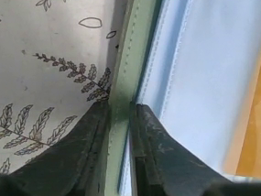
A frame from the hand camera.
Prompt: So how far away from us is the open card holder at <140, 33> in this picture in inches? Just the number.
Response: 5.7

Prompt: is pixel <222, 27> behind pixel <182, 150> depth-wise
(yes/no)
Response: Yes.

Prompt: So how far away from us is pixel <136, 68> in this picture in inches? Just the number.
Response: 5.9

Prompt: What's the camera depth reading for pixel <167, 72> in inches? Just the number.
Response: 6.1

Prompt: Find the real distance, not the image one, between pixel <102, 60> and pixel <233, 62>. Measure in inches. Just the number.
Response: 2.3

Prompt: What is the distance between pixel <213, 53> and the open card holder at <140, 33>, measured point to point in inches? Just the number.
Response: 1.3

